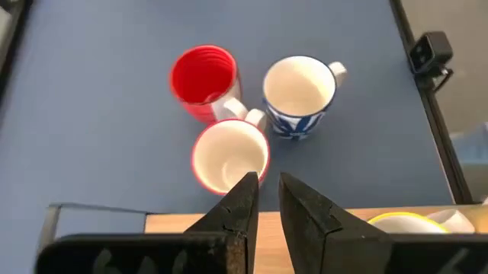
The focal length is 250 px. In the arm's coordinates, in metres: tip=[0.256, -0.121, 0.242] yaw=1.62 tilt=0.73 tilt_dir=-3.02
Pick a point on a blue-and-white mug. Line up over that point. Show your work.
Blue-and-white mug: pixel (302, 81)
Where the gripper would land: (267, 217)
Error right in the picture ≈ 0.051 m
Error up in the picture ≈ 0.166 m
Picture right, in the arm's axes = (cos(yaw), sin(yaw)) = (cos(1.62), sin(1.62)) = (-0.049, 0.999)
Picture up, in the arm's axes = (-sin(yaw), cos(yaw)) = (-0.999, -0.049)
Move = error right × picture right + error up × picture up = 0.051 × (-0.049, 0.999) + 0.166 × (-0.999, -0.049) = (-0.168, 0.043) m
Target = tip + move = (0.256, -0.121) + (-0.168, 0.043) = (0.088, -0.078) m
Distance to move = √((-0.168)² + 0.043²) = 0.173 m
Lined up already (within 0.02 m)? 0.173 ≥ 0.02, so no
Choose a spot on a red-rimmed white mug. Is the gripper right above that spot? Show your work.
Red-rimmed white mug: pixel (231, 148)
Where the gripper would land: (267, 217)
Error right in the picture ≈ -0.041 m
Error up in the picture ≈ 0.082 m
Picture right, in the arm's axes = (cos(yaw), sin(yaw)) = (cos(1.62), sin(1.62)) = (-0.049, 0.999)
Picture up, in the arm's axes = (-sin(yaw), cos(yaw)) = (-0.999, -0.049)
Move = error right × picture right + error up × picture up = -0.041 × (-0.049, 0.999) + 0.082 × (-0.999, -0.049) = (-0.080, -0.045) m
Target = tip + move = (0.256, -0.121) + (-0.080, -0.045) = (0.176, -0.166) m
Distance to move = √((-0.080)² + (-0.045)²) = 0.092 m
Lined up (within 0.02 m)? 0.092 ≥ 0.02, so no
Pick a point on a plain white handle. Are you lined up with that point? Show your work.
Plain white handle: pixel (336, 65)
Where the gripper would land: (267, 217)
Error right in the picture ≈ 0.093 m
Error up in the picture ≈ 0.177 m
Picture right, in the arm's axes = (cos(yaw), sin(yaw)) = (cos(1.62), sin(1.62)) = (-0.049, 0.999)
Picture up, in the arm's axes = (-sin(yaw), cos(yaw)) = (-0.999, -0.049)
Move = error right × picture right + error up × picture up = 0.093 × (-0.049, 0.999) + 0.177 × (-0.999, -0.049) = (-0.181, 0.084) m
Target = tip + move = (0.256, -0.121) + (-0.181, 0.084) = (0.075, -0.037) m
Distance to move = √((-0.181)² + 0.084²) = 0.200 m
Lined up (within 0.02 m)? 0.200 ≥ 0.02, so no
